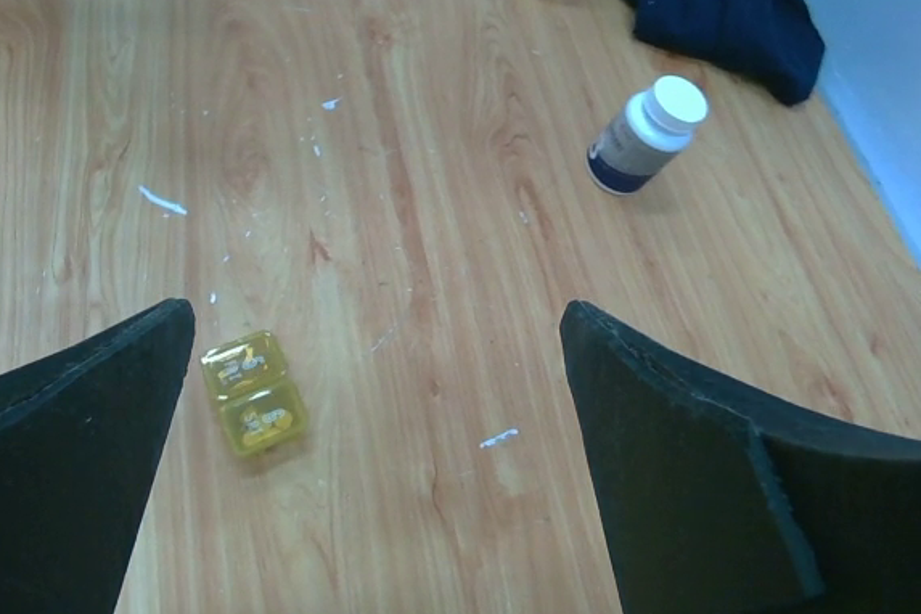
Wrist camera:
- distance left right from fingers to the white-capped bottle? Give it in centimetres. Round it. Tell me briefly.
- 18 centimetres to the right, roughly.
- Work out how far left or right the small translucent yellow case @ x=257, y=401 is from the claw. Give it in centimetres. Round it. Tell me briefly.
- Best guess: 7 centimetres to the left.
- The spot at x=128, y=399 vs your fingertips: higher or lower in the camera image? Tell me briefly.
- The spot at x=128, y=399 is lower in the camera image.
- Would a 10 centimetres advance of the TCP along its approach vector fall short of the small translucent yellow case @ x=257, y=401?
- nope
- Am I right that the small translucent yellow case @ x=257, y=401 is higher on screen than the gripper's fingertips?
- Nope.
